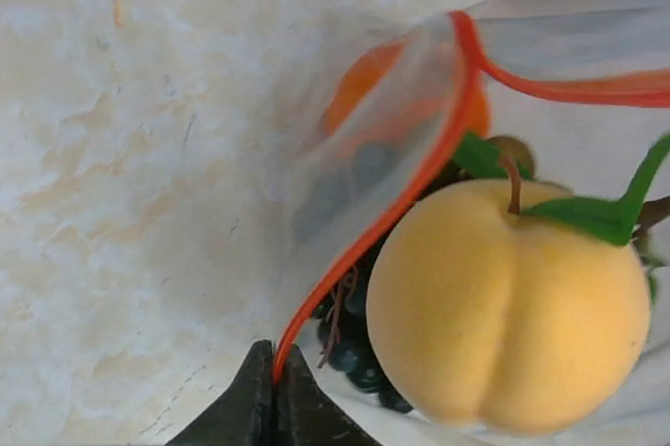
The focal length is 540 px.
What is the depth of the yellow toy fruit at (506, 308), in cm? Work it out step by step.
True size ~ 7.0 cm
Edges: (445, 423), (553, 222)
Size in pixels = sqrt((553 - 445)**2 + (423 - 222)**2) = 228 px
Distance = focal length * true size / size in pixels = 540 * 7.0 / 228 = 16.6 cm
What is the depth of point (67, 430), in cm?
27.5
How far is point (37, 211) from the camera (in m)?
0.267
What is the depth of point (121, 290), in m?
0.279
